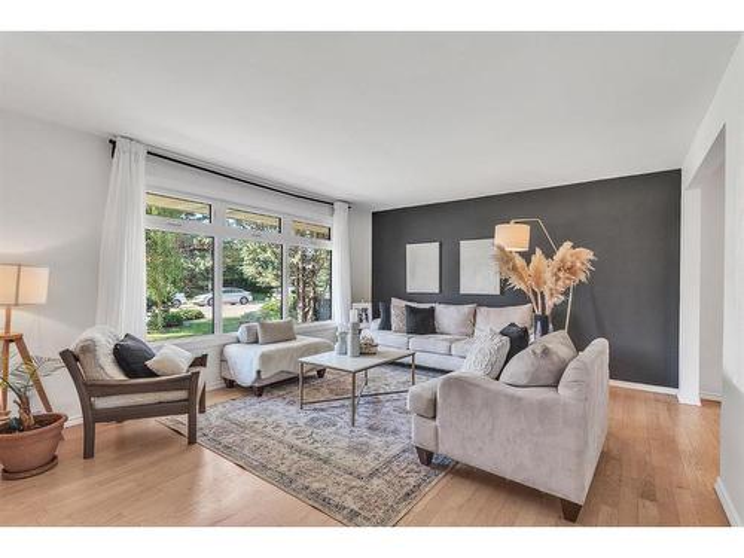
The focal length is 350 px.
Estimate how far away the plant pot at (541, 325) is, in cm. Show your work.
Edges: (538, 313), (539, 338)
True size ~ 26.2 cm
Size in pixels = sqrt((539 - 538)**2 + (338 - 313)**2) = 25 px
Depth = focal length * true size / size in pixels = 350 * 26.2 / 25 = 366.8 cm
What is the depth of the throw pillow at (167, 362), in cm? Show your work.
Edges: (147, 361), (193, 360)
True size ~ 35.1 cm
Size in pixels = sqrt((193 - 147)**2 + (361 - 360)**2) = 46 px
Depth = focal length * true size / size in pixels = 350 * 35.1 / 46 = 267.1 cm
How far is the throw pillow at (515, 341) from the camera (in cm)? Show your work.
Edges: (507, 324), (506, 364)
True size ~ 27.5 cm
Size in pixels = sqrt((507 - 506)**2 + (364 - 324)**2) = 40 px
Depth = focal length * true size / size in pixels = 350 * 27.5 / 40 = 240.6 cm
